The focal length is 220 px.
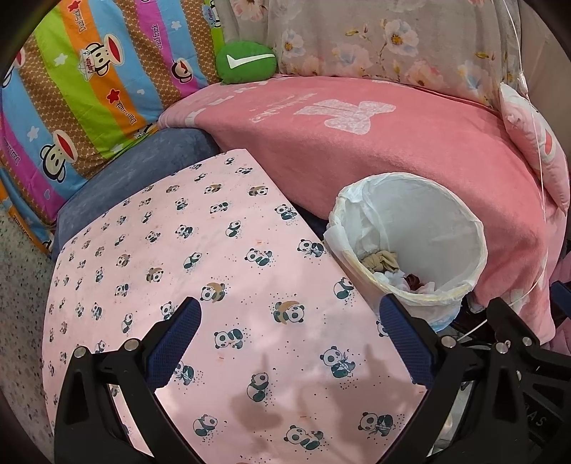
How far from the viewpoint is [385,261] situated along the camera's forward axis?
448 mm

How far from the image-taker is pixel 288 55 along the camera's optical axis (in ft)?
2.93

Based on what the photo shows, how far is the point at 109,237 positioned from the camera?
0.36m

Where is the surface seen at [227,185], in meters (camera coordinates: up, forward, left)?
(0.095, 0.407, 0.122)

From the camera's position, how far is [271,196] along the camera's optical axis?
0.37 metres

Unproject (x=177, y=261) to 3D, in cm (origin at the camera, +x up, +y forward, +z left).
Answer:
(-4.1, 29.9, 17.1)

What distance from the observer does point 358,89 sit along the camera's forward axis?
2.153 ft

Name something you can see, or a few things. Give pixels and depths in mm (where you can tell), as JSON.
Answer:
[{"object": "panda-print tablecloth", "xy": [178, 250], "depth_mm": 313}, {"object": "green cushion", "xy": [246, 62], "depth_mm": 920}, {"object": "striped cartoon quilt", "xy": [71, 89]}]

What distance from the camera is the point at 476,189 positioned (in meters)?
0.28

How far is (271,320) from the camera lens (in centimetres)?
22.9

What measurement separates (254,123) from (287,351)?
531 mm

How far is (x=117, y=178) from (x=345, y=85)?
36.88 inches

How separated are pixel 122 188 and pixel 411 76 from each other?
1189mm

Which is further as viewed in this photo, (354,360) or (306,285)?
(306,285)

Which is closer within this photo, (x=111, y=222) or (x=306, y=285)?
(x=306, y=285)

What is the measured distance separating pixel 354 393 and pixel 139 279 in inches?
13.18

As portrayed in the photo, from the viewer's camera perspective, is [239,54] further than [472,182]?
Yes

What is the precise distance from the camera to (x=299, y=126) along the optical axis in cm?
46.1
